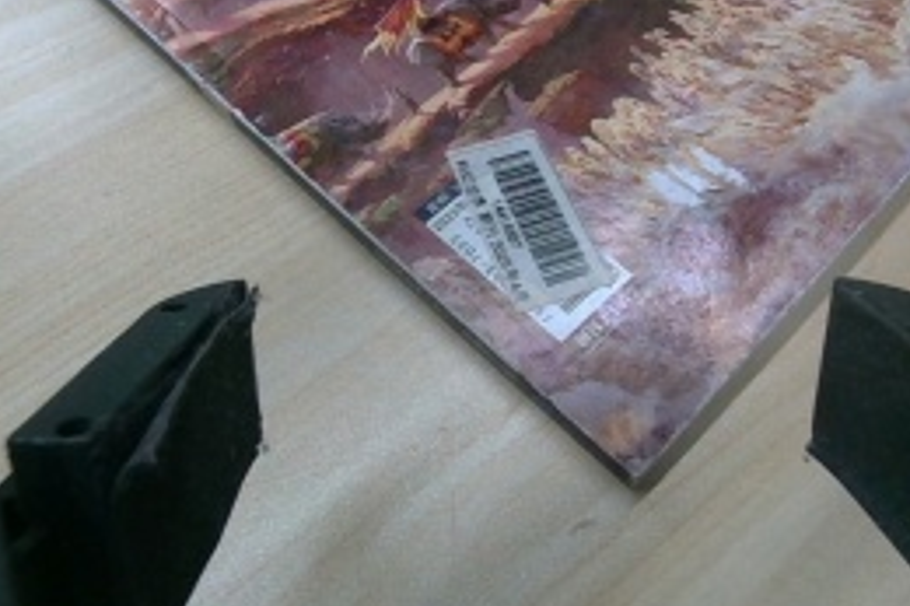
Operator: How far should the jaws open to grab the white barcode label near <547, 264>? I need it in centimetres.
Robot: 2
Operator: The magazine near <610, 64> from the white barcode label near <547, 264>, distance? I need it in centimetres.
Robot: 5
